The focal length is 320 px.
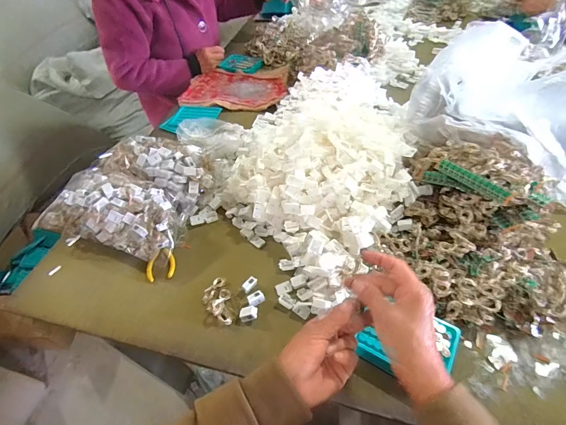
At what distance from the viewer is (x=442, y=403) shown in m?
0.289

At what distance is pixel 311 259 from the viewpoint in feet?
1.787

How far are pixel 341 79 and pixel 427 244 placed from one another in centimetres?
56.9

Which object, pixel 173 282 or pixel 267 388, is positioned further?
pixel 173 282

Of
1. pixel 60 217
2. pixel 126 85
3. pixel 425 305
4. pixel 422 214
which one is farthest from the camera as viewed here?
pixel 126 85

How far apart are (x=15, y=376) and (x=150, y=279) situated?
2.666 feet

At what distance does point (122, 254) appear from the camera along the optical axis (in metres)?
0.626

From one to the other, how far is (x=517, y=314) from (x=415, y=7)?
125.0 cm

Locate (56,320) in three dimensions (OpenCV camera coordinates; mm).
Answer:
(-373, 178, 527)

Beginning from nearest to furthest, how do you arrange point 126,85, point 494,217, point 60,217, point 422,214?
point 494,217
point 422,214
point 60,217
point 126,85

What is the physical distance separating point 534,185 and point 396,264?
287 mm

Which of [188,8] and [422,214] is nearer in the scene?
[422,214]

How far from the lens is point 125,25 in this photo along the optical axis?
0.896 meters

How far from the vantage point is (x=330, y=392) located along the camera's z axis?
0.354m

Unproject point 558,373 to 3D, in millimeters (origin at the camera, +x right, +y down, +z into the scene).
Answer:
(372, 217, 432)

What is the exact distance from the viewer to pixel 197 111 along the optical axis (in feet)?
3.022

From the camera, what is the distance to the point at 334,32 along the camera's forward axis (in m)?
0.920

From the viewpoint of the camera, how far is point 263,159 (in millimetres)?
638

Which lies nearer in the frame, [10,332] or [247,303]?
[247,303]

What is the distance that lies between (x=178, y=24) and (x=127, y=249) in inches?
29.76

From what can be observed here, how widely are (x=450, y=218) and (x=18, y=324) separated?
4.244ft

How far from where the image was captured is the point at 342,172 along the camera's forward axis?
0.564m

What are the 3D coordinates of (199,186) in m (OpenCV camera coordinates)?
(-0.176, -0.055, 0.677)
